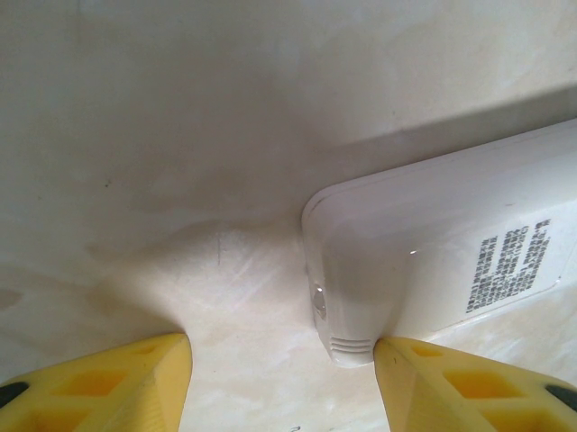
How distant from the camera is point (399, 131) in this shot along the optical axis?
3.06 inches

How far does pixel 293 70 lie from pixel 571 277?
0.319 feet

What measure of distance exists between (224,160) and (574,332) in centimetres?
18.9

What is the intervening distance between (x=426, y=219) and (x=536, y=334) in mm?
127

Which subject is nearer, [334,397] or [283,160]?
[283,160]

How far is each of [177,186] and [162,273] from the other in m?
0.022

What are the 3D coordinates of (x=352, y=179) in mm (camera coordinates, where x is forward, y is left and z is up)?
(81, -16, 9)

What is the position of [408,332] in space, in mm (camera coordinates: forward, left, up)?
(90, -32, -29)

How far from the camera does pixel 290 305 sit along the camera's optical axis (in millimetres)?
96

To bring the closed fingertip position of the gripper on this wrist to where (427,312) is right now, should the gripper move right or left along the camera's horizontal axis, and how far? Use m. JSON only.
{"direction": "right", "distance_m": 0.035}

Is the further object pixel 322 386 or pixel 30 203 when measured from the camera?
pixel 322 386

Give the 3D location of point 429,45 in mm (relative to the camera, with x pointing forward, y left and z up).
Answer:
(69, -29, 34)

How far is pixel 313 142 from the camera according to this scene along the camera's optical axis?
7.3cm

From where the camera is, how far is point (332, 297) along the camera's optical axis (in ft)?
0.260

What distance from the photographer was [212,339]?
9.4cm

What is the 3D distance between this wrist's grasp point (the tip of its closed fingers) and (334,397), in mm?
50

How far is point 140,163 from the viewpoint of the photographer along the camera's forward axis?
6.4cm

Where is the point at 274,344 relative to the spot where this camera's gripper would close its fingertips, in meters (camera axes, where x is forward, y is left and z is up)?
(0.009, 0.003, -0.002)

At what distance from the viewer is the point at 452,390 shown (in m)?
0.063

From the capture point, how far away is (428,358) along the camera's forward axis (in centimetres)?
7.5

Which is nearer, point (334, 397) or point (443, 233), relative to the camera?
point (443, 233)

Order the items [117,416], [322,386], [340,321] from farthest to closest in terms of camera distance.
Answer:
[322,386] > [340,321] > [117,416]

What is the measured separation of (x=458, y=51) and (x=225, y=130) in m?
0.050

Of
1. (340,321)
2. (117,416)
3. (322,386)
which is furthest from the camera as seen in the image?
(322,386)

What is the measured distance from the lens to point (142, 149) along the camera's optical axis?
2.50 inches

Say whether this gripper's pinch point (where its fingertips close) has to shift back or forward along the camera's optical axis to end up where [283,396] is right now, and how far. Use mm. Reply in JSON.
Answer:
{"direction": "forward", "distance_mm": 25}

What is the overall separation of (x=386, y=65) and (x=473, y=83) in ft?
0.076
